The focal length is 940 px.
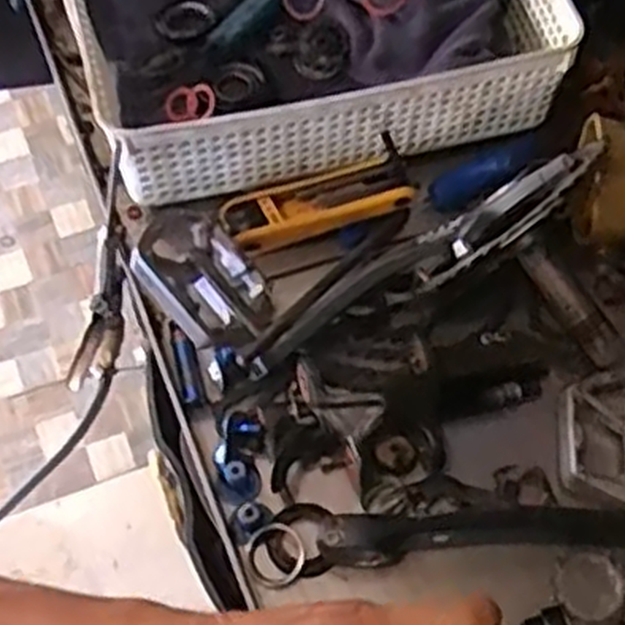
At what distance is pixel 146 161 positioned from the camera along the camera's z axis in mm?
626

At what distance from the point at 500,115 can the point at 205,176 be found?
211 millimetres

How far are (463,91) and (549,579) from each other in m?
0.325

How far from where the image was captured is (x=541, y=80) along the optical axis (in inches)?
25.93

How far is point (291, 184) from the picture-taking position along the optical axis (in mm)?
677

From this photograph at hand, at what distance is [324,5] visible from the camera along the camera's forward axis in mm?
733

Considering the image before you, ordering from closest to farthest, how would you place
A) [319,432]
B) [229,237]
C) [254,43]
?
[319,432] → [229,237] → [254,43]

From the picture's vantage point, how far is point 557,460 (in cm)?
58.9

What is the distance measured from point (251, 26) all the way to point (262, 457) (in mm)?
335

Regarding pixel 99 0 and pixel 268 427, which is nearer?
pixel 268 427

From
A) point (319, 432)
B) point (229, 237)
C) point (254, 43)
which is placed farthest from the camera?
point (254, 43)

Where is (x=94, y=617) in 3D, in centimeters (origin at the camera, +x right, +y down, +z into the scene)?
(-8.0, 11.1, 33.6)

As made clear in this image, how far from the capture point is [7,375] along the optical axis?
62.16 inches

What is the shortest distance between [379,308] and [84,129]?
10.57 inches

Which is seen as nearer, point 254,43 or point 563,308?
point 563,308

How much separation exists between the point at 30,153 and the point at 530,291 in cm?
132.9

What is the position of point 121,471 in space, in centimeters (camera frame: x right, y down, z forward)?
(-30.9, 26.0, 152.2)

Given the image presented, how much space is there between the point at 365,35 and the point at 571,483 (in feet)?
1.186

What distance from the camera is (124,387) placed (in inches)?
59.44

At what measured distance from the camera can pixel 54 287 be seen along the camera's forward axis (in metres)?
1.626

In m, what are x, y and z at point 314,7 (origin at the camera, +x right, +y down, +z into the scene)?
(0.004, -0.222, 0.736)

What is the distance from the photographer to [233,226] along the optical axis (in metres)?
0.666

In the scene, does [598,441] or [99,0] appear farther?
[99,0]
